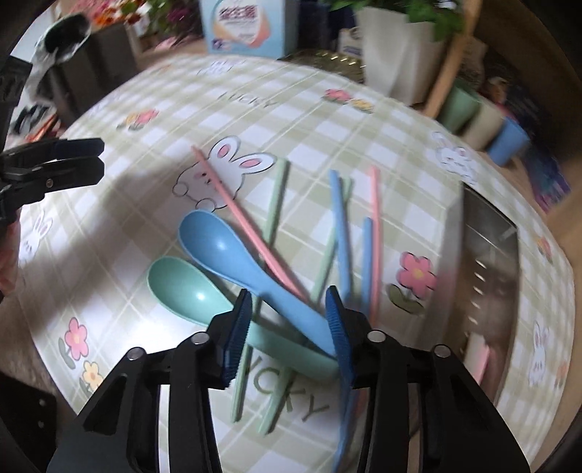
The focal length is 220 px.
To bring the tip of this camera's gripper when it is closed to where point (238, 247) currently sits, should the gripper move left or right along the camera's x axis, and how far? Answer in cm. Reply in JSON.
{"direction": "left", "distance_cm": 3.6}

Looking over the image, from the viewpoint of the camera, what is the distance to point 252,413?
11.9cm

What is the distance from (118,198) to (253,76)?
294 mm

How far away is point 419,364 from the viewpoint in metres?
0.064

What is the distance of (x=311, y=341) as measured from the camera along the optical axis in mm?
143

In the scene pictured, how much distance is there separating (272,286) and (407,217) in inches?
5.63

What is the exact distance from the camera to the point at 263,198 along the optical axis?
0.634 feet

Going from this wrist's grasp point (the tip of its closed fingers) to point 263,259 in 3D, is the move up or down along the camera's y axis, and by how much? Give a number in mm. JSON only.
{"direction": "up", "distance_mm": 23}

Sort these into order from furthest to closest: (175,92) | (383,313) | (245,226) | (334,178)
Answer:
(175,92), (334,178), (245,226), (383,313)

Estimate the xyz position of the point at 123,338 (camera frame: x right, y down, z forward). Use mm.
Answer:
(-132, 78, 134)

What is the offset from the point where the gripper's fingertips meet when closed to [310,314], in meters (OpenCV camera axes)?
(0.013, 0.008, 0.003)

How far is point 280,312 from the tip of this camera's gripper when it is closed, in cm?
1.2

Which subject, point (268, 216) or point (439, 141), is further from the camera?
point (439, 141)

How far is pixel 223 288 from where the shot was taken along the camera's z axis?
15.7 centimetres

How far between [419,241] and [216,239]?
17.4 cm

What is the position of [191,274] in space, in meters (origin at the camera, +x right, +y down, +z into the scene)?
(-0.066, 0.023, 0.145)

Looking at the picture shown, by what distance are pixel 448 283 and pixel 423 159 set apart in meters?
0.174

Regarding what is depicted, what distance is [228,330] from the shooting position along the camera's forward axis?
0.266ft

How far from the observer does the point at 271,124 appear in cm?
24.2

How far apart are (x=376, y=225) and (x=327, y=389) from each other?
5.38 inches

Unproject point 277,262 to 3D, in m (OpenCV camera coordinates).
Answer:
(-0.007, 0.016, 0.166)

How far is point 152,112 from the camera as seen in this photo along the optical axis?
0.874 feet

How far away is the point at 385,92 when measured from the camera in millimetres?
318

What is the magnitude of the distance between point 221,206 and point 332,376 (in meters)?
0.160

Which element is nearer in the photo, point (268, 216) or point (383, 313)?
point (383, 313)

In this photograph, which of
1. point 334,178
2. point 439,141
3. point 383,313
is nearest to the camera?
point 383,313

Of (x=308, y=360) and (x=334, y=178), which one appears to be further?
(x=334, y=178)
